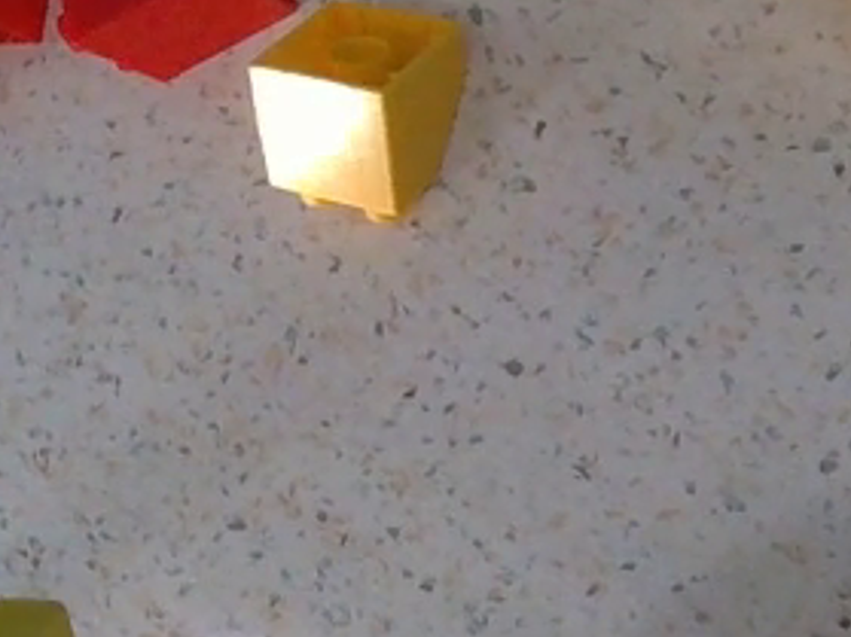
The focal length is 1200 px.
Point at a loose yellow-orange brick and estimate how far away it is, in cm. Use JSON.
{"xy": [361, 105], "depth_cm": 22.6}
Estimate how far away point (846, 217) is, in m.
0.220
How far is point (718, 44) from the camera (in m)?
0.234
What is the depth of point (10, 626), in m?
0.084
